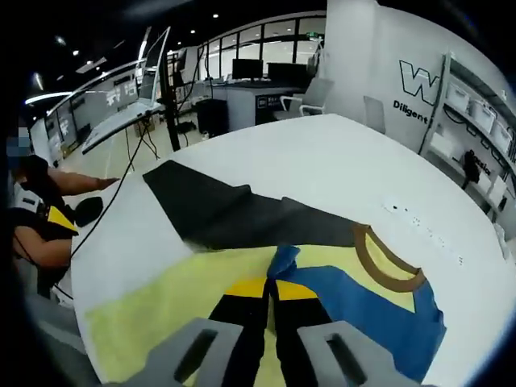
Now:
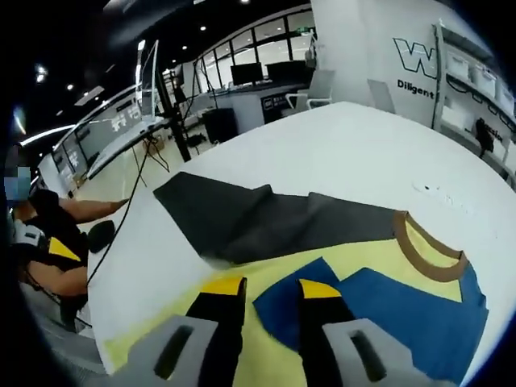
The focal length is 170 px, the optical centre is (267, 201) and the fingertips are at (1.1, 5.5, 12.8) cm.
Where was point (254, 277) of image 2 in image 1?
[228, 263]
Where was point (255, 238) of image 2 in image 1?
[232, 230]
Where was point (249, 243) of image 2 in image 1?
[226, 233]
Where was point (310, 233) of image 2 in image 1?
[279, 231]
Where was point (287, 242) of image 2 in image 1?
[259, 236]
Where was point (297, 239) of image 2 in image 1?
[268, 235]
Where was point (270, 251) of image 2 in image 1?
[243, 242]
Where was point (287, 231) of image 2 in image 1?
[260, 228]
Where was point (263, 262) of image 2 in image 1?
[236, 250]
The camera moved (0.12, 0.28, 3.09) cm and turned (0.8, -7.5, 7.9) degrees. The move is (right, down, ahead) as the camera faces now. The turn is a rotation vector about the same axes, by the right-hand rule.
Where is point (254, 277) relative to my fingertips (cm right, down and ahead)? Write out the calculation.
Match in image 1: (228, 263)
Lens distortion: small
With the camera's turn undone = (228, 263) rotated by (-0.8, 7.5, -7.9) degrees = (260, 268)
Disparity in y = 268 - 277 = -9 px, too small to triangulate
Depth ≈ 15.7 cm
Right of the camera ≈ -1.3 cm
Down from the camera ≈ 7.5 cm
From the fingertips = (right, down, depth) - fingertips = (-1.3, 7.5, 15.7) - (1.1, 5.5, 12.8) = (-2.4, 2.0, 2.9) cm
Would closing now pinch that exact spot? no
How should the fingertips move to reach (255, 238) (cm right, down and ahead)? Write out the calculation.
Match in image 1: (232, 230)
Lens distortion: small
With the camera's turn undone = (232, 230) rotated by (-0.8, 7.5, -7.9) degrees = (259, 235)
Disparity in x = 259 - 255 = 4 px, too small to triangulate
Depth ≈ 16.8 cm
Right of the camera = (x - centre x) * depth / focal length = (255 - 267) * 16.8 / 170 = -1.2 cm
Down from the camera = (y - centre y) * depth / focal length = (238 - 201) * 16.8 / 170 = 3.7 cm
From the fingertips = (right, down, depth) - fingertips = (-1.2, 3.7, 16.8) - (1.1, 5.5, 12.8) = (-2.3, -1.8, 4.0) cm
Would closing now pinch that exact spot? no
